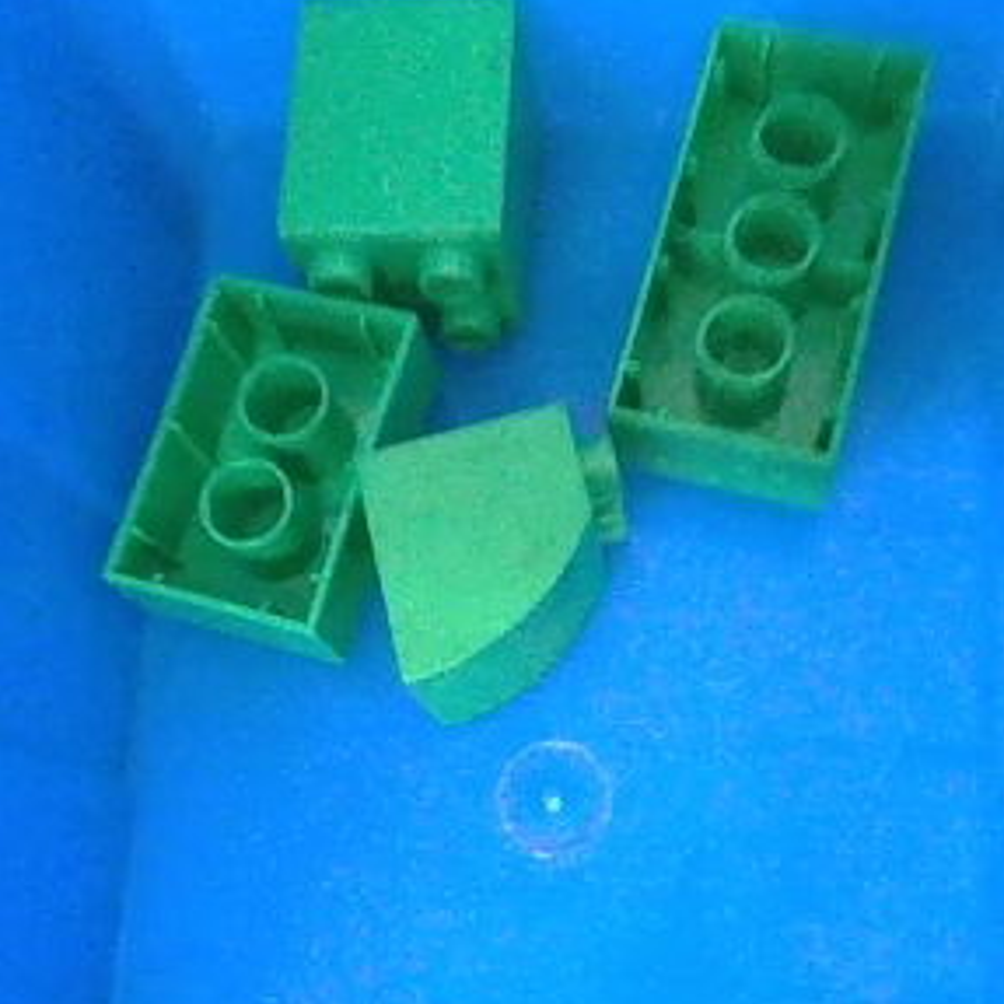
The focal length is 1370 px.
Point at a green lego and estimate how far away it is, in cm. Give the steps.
Location: (746, 351)
Edges: (710, 485), (821, 40)
Size in pixels = √((821 - 710)² + (485 - 40)²) = 459 px
Actual size ≈ 6.1 cm
Depth = focal length × actual size / size in pixels = 1370 × 6.1 / 459 = 18.2 cm
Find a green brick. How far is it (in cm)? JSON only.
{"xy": [411, 96], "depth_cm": 18.1}
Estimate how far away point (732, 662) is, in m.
0.187
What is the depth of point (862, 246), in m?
0.183
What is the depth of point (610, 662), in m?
0.189
